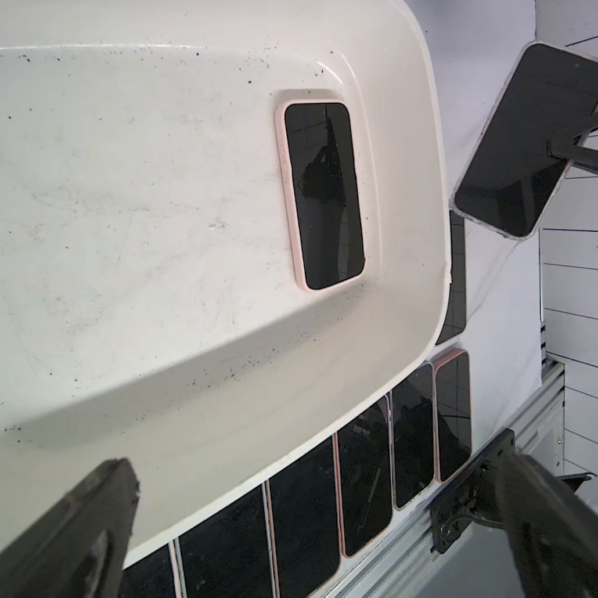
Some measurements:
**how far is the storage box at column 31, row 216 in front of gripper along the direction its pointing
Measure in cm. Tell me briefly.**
14 centimetres along the approach axis.

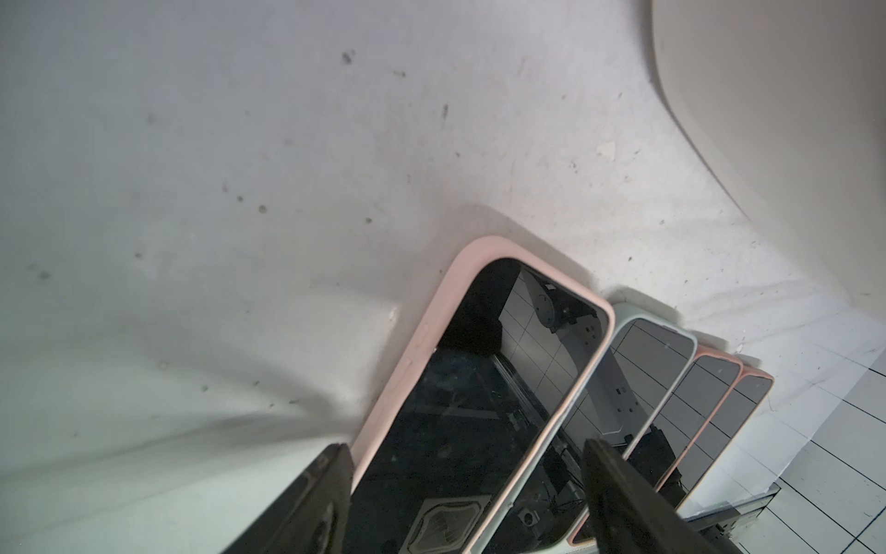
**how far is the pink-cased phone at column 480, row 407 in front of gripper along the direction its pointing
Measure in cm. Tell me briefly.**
2 centimetres along the approach axis.

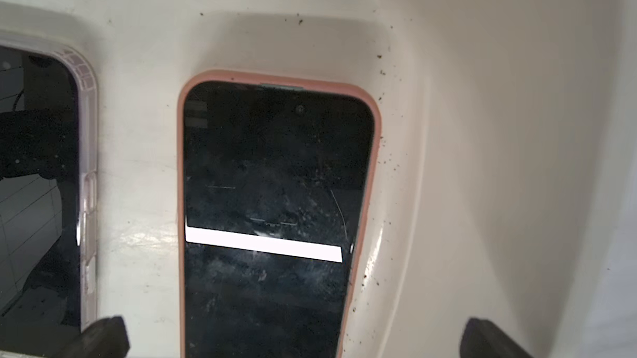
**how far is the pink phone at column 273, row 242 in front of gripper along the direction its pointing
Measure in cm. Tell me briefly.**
5 centimetres along the approach axis.

